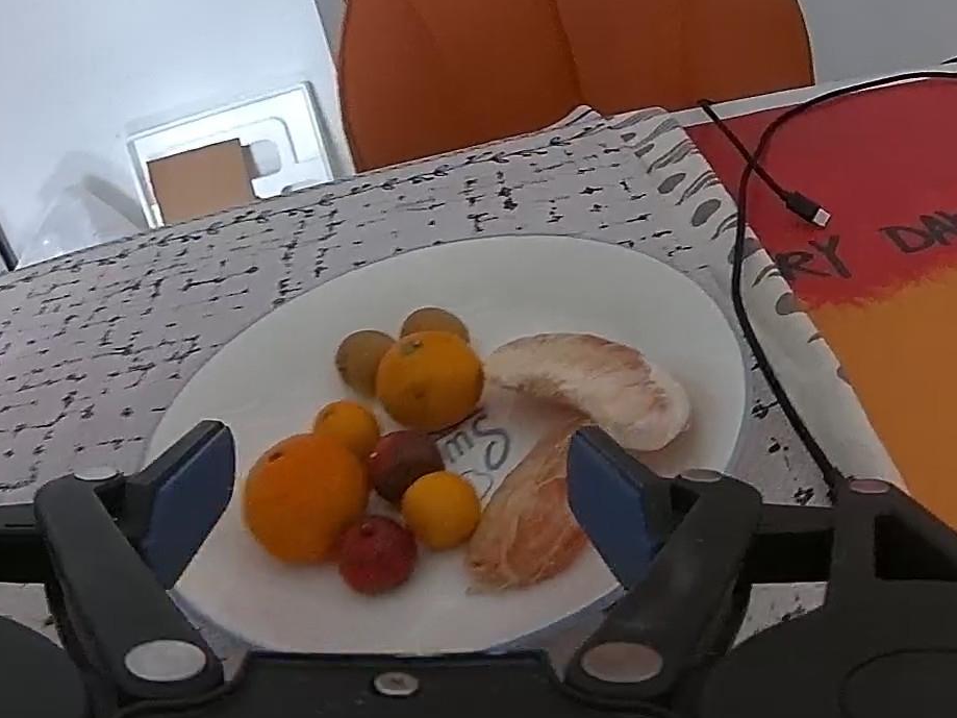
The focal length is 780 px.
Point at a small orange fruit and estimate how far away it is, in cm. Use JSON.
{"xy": [439, 506], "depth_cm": 22.3}
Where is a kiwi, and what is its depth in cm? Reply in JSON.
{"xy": [359, 355], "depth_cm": 29.9}
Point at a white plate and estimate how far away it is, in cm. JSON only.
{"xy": [267, 384], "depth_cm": 30.5}
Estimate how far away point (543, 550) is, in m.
0.203
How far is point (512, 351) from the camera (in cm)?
26.9
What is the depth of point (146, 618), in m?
0.062
